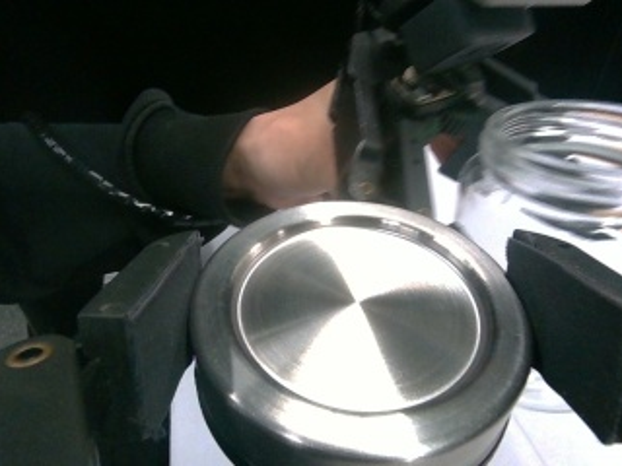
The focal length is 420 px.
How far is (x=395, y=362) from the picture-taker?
72 millimetres

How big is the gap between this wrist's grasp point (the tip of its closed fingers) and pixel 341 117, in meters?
0.080

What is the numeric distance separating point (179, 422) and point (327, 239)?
218 millimetres

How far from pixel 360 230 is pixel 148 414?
54 millimetres

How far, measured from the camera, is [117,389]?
0.064 metres

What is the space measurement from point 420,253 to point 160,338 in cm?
5.4

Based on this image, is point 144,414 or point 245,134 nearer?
point 144,414

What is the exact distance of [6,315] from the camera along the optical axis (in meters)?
1.217

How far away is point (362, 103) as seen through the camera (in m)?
0.156

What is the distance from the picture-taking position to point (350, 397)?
0.068 m

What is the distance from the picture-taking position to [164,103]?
0.867 ft

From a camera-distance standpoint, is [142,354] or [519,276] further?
[519,276]

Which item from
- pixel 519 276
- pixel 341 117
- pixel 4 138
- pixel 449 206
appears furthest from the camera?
pixel 449 206

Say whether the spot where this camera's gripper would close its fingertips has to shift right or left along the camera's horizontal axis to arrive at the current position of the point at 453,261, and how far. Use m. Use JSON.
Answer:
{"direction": "right", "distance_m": 0.020}

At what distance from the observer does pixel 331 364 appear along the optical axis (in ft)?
0.237

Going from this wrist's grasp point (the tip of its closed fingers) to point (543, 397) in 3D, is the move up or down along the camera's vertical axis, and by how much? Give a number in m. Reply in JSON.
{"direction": "down", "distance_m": 0.092}

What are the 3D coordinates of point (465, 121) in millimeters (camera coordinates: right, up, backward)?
(67, 48, -181)

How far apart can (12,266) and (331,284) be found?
0.289 m

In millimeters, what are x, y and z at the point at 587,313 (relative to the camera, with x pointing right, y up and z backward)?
(47, -14, -70)

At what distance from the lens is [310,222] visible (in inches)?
3.76

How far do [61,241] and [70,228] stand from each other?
0.042 ft

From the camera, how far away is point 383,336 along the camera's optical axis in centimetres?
7.6

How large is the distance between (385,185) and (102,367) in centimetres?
11.5

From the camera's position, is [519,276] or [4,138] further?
[4,138]

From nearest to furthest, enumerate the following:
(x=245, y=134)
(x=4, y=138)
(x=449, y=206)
(x=245, y=134), (x=4, y=138), (x=449, y=206)

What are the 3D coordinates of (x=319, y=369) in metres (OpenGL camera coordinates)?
(0.002, -0.023, -0.072)

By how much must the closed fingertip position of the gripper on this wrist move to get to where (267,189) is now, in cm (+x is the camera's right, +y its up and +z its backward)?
(-3.5, 3.4, -13.2)
